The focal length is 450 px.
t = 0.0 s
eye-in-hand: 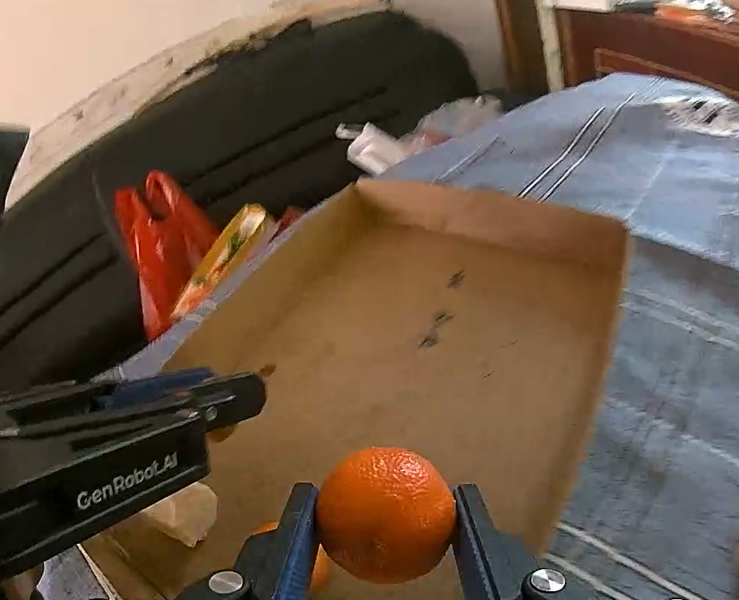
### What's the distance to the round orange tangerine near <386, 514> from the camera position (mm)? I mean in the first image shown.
About 93 mm.

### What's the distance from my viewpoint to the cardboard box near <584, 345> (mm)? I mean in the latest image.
The depth is 220 mm.

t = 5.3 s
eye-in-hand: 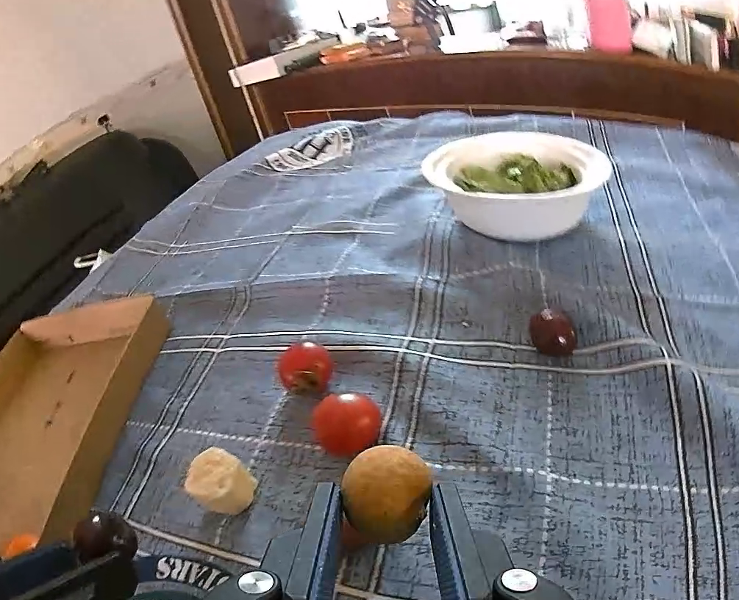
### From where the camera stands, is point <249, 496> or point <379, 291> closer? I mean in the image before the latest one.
Point <249, 496> is closer to the camera.

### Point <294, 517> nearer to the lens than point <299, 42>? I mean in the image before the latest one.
yes

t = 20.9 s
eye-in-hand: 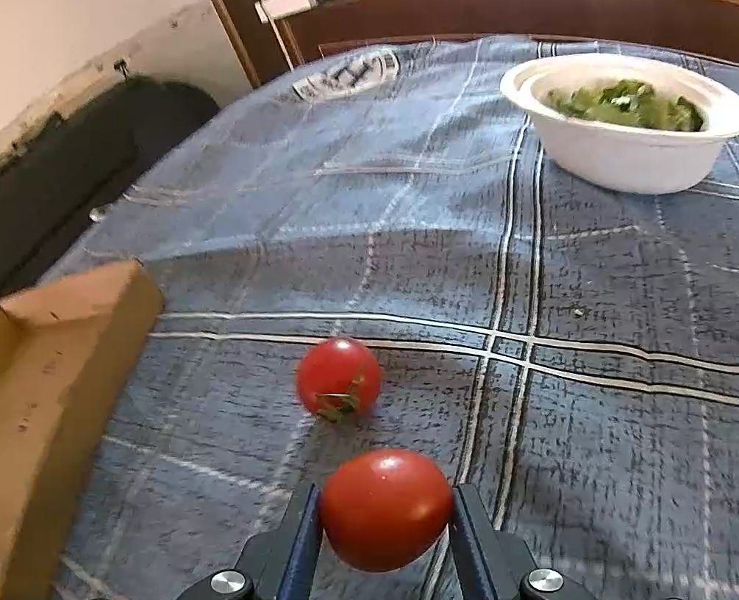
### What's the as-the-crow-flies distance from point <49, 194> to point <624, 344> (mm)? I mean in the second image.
approx 1371 mm

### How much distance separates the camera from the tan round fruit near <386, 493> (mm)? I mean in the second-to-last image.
That's 107 mm.

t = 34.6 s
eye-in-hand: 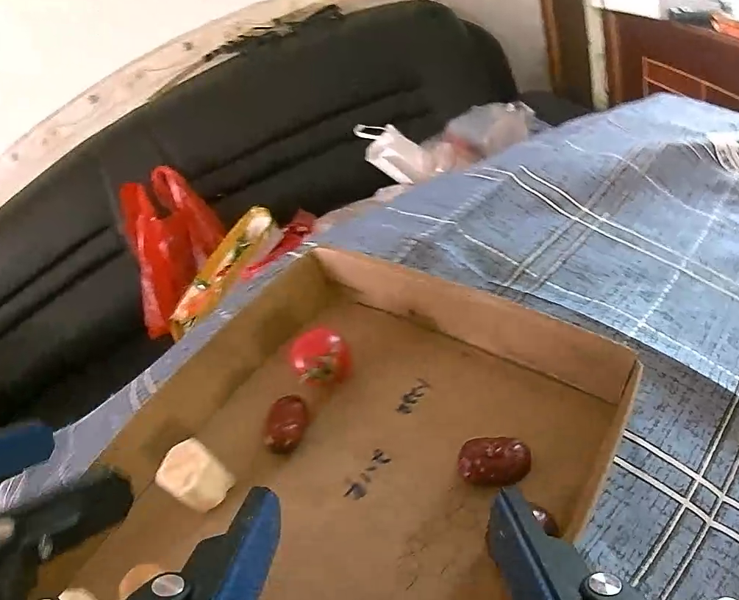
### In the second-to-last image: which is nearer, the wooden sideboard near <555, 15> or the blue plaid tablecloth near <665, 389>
Pretty sure it's the blue plaid tablecloth.

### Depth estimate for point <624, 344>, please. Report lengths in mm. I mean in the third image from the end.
About 224 mm from the camera.

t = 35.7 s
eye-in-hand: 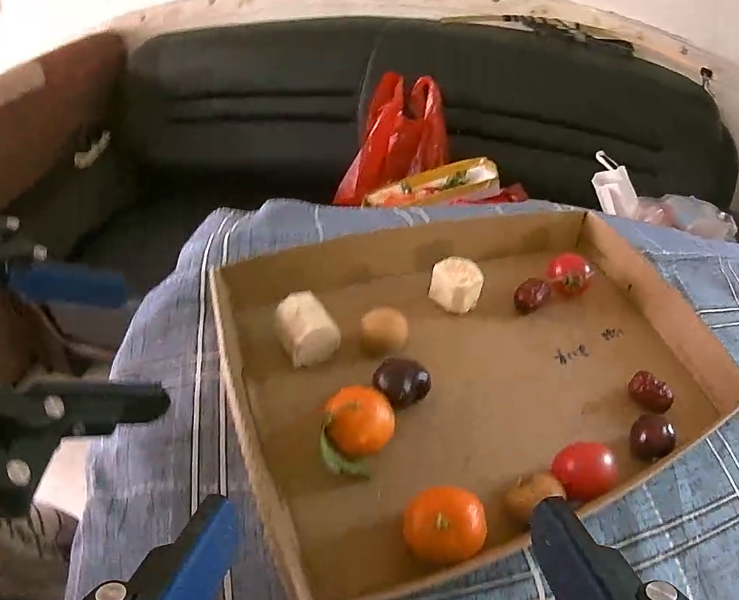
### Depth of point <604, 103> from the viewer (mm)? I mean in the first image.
Around 430 mm.

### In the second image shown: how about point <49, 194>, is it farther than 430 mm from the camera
yes

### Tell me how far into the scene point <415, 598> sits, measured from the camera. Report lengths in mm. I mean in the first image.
About 147 mm.

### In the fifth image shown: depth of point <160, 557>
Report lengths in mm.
It's 77 mm away.

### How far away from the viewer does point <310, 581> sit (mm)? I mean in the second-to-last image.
Roughly 164 mm.

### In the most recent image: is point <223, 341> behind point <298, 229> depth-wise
no

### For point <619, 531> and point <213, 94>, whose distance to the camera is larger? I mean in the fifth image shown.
The farther one is point <213, 94>.

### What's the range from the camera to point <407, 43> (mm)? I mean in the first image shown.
Its depth is about 1107 mm.

